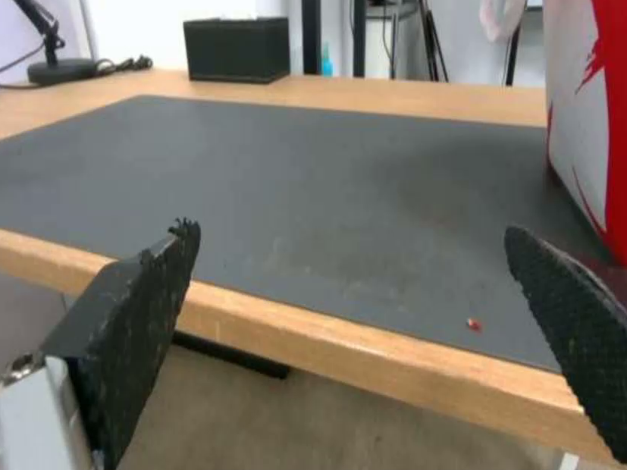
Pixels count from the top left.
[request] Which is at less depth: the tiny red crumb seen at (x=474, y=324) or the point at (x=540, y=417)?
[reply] That's the point at (x=540, y=417).
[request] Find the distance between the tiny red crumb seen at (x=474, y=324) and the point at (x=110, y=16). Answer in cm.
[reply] That's roughly 115.4cm.
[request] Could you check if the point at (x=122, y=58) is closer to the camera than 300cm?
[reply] Yes.
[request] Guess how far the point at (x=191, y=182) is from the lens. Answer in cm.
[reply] Maybe 41.3cm.
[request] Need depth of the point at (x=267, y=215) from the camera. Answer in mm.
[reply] Roughly 349mm from the viewpoint.
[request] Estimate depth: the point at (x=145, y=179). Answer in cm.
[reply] The depth is 42.6cm.
